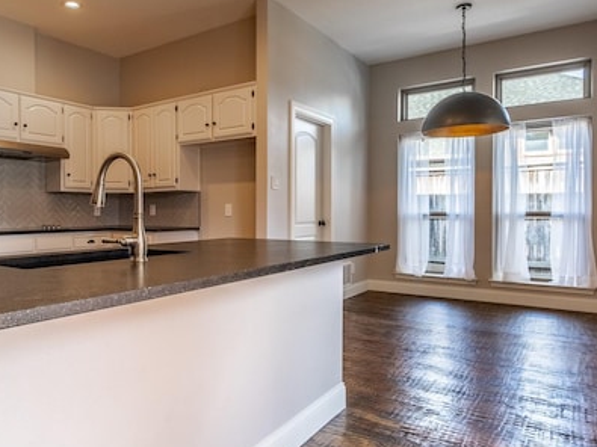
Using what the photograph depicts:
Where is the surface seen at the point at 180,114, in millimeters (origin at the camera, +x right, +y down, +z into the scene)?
(-1196, -1101, 4625)

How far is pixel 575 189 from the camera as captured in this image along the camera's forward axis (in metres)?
5.26

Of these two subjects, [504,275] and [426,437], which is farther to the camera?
[504,275]

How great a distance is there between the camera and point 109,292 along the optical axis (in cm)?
96

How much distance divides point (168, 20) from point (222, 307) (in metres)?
3.81

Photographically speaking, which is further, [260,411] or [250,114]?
[250,114]

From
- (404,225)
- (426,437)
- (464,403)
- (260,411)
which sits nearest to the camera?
(260,411)

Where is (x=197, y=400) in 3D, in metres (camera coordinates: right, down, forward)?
(-0.35, 0.60, 1.54)

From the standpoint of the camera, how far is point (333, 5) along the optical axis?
176 inches

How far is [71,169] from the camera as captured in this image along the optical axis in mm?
4606

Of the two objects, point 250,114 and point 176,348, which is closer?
point 176,348

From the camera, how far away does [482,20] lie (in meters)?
5.05

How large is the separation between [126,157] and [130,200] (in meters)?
4.15

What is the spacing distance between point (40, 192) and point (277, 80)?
8.87 ft

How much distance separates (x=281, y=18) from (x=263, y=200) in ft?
5.56

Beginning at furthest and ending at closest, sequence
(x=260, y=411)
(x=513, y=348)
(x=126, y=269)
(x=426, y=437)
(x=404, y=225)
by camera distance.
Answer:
(x=404, y=225)
(x=513, y=348)
(x=426, y=437)
(x=260, y=411)
(x=126, y=269)

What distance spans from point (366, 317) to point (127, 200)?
3107 mm

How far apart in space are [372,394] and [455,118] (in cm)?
224

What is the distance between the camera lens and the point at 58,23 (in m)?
4.43

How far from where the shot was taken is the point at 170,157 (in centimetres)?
471

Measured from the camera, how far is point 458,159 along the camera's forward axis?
5768 mm

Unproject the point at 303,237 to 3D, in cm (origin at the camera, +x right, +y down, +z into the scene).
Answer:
(3, 15, 487)

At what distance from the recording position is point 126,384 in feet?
4.18
